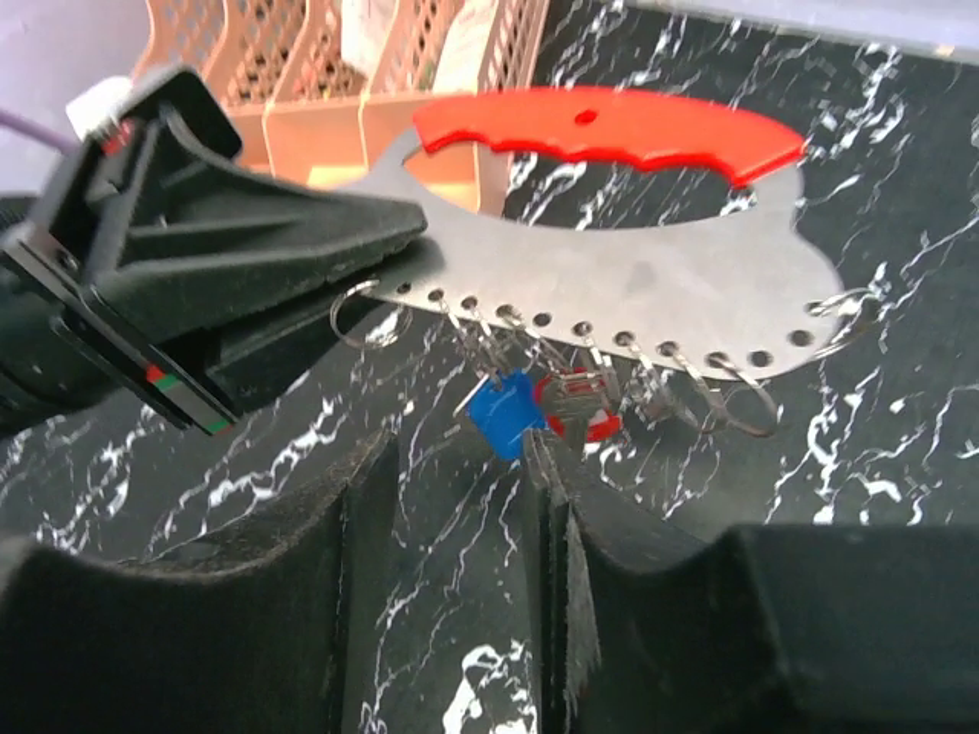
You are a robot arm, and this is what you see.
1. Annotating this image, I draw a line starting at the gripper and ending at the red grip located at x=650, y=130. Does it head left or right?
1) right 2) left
1
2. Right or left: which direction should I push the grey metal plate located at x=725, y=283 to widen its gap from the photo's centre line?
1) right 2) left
1
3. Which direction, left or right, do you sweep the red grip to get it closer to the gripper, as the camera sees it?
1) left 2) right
1
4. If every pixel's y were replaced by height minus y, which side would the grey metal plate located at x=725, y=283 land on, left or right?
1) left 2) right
2
